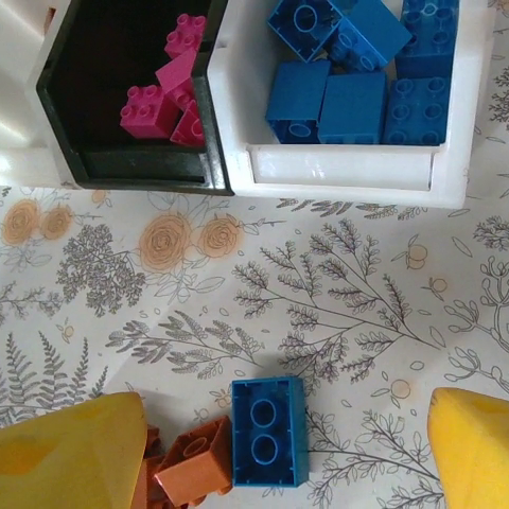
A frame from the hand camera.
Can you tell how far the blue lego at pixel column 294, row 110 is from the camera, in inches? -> 9.0
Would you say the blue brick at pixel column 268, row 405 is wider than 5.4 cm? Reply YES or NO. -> NO.
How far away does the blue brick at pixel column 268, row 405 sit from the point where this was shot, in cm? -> 20.2
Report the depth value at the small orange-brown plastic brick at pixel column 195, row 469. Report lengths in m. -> 0.189
